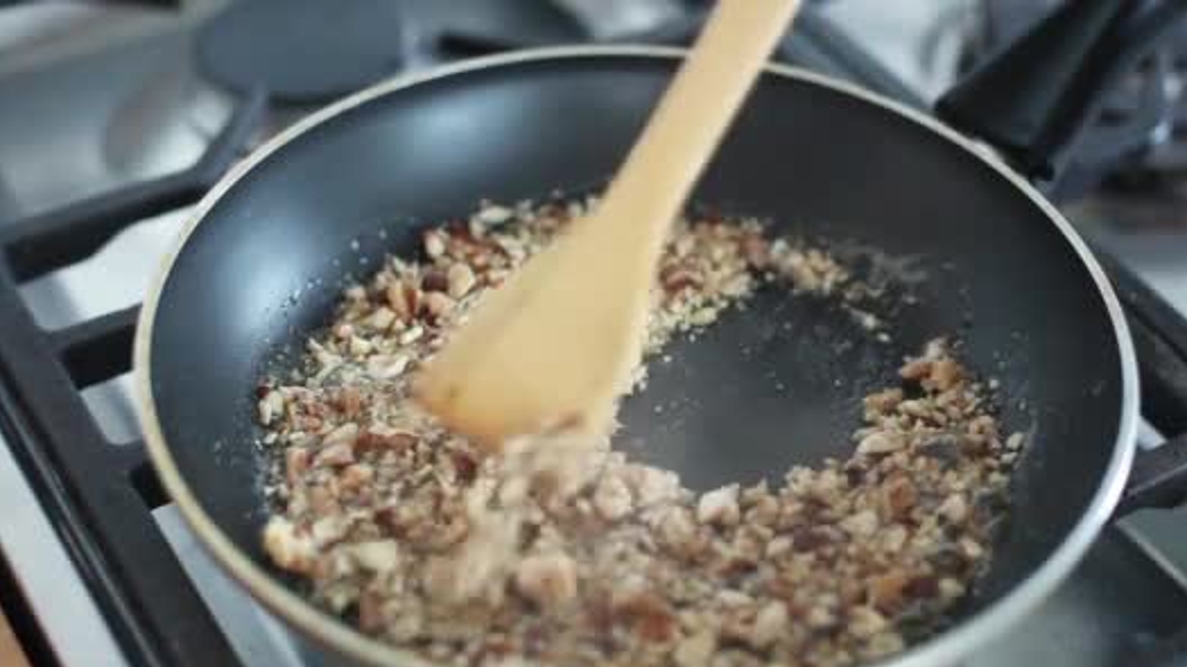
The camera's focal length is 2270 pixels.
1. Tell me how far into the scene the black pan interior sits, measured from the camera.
I'd say 23.8 inches.
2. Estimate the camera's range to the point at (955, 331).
I'd say 24.1 inches.
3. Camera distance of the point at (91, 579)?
21.3 inches or so.
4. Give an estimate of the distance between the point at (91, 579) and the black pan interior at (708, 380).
Straight line: 6.6 inches.
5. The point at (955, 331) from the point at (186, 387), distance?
About 8.0 inches.
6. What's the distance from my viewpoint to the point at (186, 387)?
Its depth is about 22.0 inches.
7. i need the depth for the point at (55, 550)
Maybe 21.7 inches.
